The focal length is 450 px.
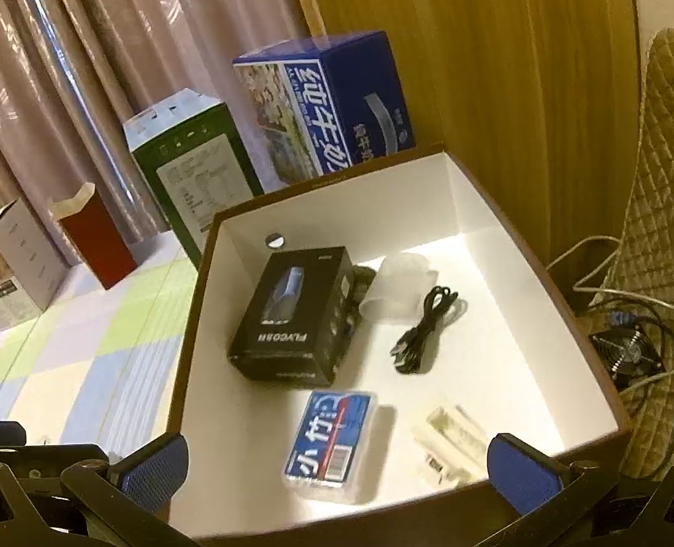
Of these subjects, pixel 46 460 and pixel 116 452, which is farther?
pixel 116 452

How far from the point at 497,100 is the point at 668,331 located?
458 millimetres

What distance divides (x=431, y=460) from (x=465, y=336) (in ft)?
0.447

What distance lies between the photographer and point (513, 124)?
26.36 inches

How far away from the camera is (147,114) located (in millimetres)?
642

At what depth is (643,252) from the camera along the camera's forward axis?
64.2cm

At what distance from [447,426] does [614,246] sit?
2.347 feet

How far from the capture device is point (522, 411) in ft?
1.039

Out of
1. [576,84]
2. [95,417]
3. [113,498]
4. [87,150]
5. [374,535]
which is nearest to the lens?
[113,498]

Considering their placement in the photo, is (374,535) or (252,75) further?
(252,75)

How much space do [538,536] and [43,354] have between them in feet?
2.373

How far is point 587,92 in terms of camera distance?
2.091ft

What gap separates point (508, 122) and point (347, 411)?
0.550 m

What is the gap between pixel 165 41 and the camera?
1.260 metres

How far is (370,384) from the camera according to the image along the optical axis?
15.09 inches

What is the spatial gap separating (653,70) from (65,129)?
165.1cm

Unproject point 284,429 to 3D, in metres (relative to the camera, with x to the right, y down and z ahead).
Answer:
(-0.045, 0.131, 0.373)

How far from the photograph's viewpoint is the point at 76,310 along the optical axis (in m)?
0.660

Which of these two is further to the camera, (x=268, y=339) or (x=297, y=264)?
(x=297, y=264)

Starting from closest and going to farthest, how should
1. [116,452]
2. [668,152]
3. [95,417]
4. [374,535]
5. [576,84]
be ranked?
[374,535] < [116,452] < [95,417] < [668,152] < [576,84]

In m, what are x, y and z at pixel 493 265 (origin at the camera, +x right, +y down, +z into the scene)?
(0.136, -0.009, 0.387)

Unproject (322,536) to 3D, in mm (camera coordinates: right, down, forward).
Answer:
(-7, 124, 192)

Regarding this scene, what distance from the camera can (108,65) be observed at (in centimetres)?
126.7
